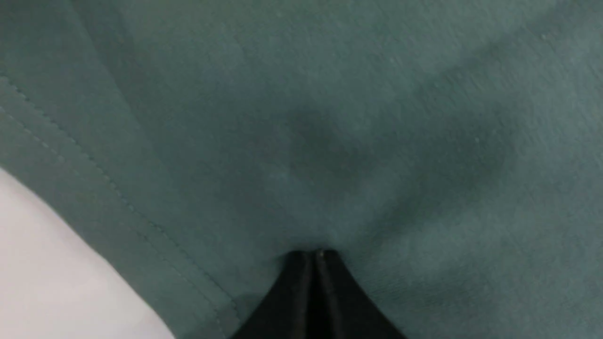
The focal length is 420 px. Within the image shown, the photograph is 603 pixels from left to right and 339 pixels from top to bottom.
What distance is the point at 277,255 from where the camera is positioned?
11.4 centimetres

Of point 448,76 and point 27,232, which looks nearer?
point 448,76

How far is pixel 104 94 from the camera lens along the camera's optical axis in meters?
0.102

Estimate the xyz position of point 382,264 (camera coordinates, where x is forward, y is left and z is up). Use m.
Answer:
(0.112, -0.021, -0.024)

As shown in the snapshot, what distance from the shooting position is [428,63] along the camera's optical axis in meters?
0.095

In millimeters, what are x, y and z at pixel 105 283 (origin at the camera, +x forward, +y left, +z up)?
(122, 56, -31)

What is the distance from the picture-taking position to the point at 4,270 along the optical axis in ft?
0.396

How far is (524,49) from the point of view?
9.3 centimetres

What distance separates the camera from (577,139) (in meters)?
0.098

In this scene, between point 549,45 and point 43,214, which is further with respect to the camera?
point 43,214

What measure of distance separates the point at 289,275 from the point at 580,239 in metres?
0.074

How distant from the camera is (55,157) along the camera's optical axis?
105 mm

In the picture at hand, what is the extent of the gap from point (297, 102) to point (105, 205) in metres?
0.057

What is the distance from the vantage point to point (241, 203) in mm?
110

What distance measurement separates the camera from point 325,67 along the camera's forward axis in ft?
0.313

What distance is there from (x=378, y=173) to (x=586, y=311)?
6.9cm

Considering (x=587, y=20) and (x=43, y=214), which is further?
(x=43, y=214)

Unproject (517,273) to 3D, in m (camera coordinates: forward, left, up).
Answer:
(0.110, -0.055, -0.025)

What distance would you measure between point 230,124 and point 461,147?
0.180 feet

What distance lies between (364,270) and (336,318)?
35 mm
